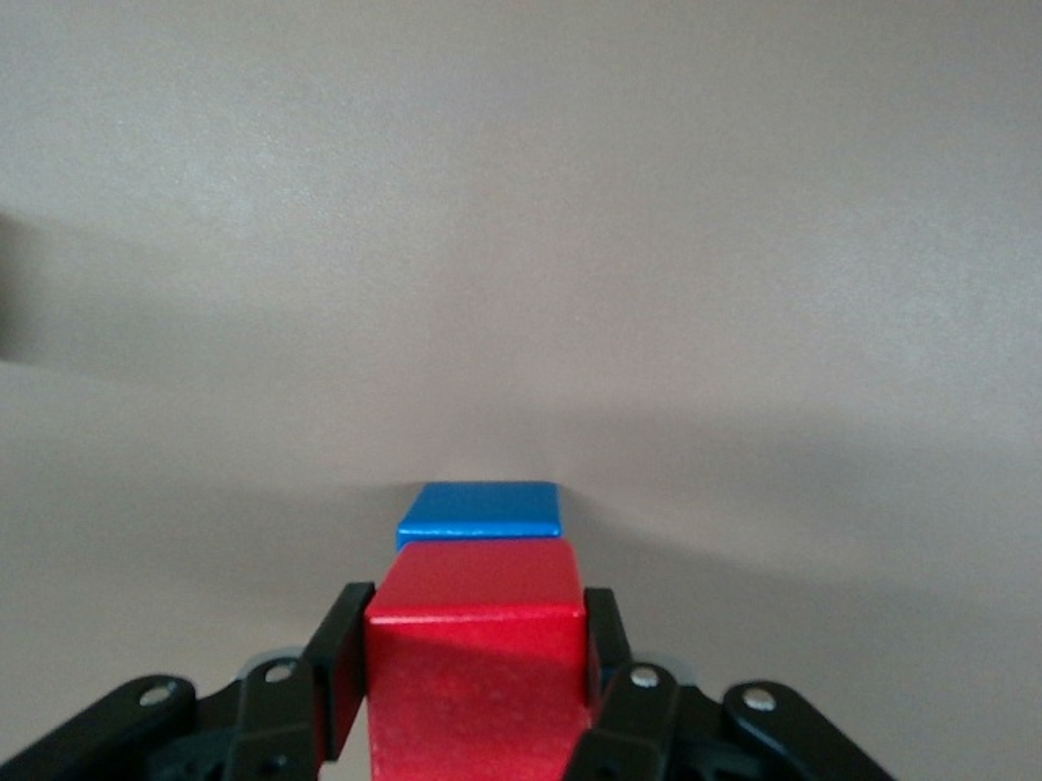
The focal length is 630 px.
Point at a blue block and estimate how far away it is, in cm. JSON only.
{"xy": [450, 511], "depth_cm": 20.0}
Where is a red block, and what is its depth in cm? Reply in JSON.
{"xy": [476, 625], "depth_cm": 13.8}
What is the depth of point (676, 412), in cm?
23.0
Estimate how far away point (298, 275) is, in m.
0.226
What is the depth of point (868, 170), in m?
0.219
